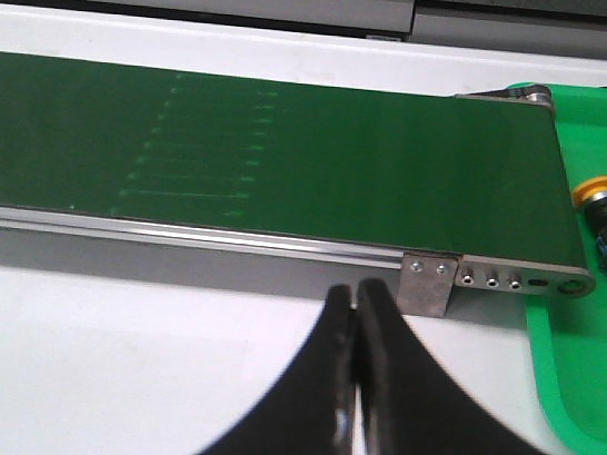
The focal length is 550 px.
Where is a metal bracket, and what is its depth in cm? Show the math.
Position in the image: (428, 274)
Opposite edges: (400, 282), (451, 287)
Apparent size = sqrt((451 - 400)**2 + (287 - 282)**2) = 51 px
Physical size ~ 3.2 cm
Depth = focal length * physical size / apparent size = 550 * 3.2 / 51 = 34.5 cm
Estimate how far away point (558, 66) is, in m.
0.580
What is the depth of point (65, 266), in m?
0.391
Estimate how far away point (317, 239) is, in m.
0.332
